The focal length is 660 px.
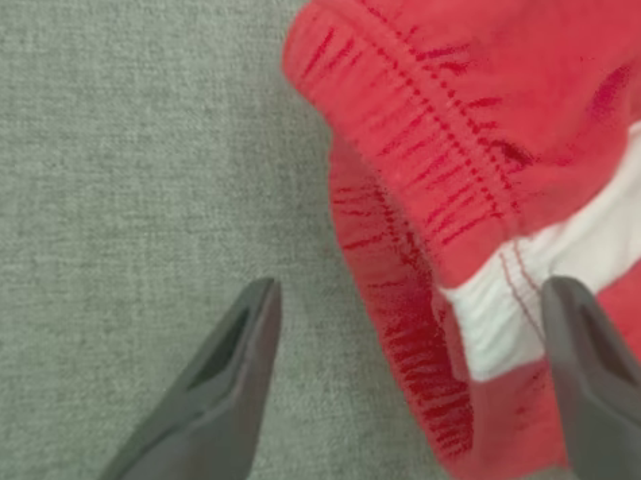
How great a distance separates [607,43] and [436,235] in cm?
4.8

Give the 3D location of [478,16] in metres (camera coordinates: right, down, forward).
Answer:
(0.025, -0.036, 0.104)

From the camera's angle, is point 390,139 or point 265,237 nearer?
point 390,139

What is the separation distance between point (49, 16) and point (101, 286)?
71mm

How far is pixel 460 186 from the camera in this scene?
0.104 metres

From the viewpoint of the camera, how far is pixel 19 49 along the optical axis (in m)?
0.162

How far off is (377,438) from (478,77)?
0.081 m

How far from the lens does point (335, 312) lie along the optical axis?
151 millimetres

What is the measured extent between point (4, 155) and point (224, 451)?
9.7 centimetres

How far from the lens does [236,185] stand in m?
0.158

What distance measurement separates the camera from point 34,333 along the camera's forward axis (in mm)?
137

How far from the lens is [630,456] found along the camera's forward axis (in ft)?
0.224

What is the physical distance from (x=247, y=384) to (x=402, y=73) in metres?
0.053

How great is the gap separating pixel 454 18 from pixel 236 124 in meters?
0.074

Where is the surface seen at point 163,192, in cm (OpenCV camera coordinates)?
(-3.4, -1.1, 15.4)

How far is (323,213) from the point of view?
0.159 metres

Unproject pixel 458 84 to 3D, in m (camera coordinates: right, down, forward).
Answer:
(0.022, -0.025, 0.104)

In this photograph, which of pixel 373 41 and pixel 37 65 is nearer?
pixel 373 41

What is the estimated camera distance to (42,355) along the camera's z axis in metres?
0.135

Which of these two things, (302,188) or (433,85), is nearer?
(433,85)

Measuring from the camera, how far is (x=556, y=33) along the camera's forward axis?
10.9 centimetres
